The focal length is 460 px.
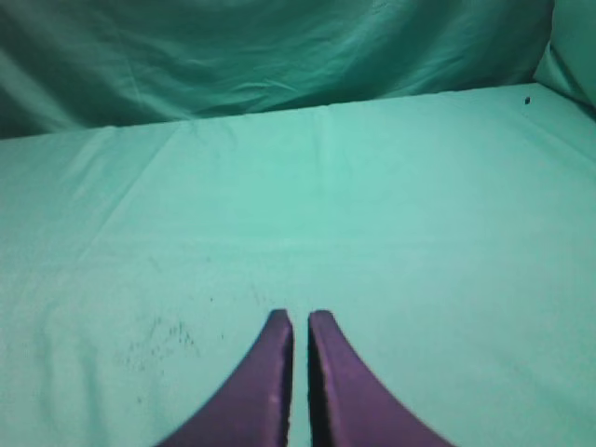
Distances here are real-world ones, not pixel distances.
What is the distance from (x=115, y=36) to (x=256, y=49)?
8.58 inches

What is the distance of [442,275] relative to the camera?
350 mm

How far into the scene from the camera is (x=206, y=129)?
680mm

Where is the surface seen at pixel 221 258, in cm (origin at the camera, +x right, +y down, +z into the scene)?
(-7.2, 4.7, 41.5)

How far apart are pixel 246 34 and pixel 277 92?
9.7 cm

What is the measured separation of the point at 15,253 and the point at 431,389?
42.7cm

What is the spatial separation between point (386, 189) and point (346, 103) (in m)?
0.25

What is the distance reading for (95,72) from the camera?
0.74 metres

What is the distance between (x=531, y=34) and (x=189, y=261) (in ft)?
1.76

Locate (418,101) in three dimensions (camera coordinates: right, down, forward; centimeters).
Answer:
(16.2, -14.4, 62.8)

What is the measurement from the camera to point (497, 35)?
622 millimetres

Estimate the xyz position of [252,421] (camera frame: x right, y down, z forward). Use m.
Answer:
(-0.007, 0.032, 0.068)

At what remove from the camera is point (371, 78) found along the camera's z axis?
2.213 feet

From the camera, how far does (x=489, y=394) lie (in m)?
0.27

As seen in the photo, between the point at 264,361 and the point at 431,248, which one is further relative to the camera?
the point at 431,248

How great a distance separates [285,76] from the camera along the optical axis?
0.71 meters

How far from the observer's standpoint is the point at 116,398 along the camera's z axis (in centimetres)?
30.6

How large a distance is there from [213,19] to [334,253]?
0.45m

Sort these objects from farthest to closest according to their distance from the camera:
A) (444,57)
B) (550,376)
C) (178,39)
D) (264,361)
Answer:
(178,39)
(444,57)
(550,376)
(264,361)

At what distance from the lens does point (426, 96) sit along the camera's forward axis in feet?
2.10

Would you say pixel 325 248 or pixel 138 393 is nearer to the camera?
pixel 138 393

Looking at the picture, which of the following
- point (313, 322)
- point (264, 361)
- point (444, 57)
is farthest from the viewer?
point (444, 57)

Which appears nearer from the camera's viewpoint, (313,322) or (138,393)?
(313,322)
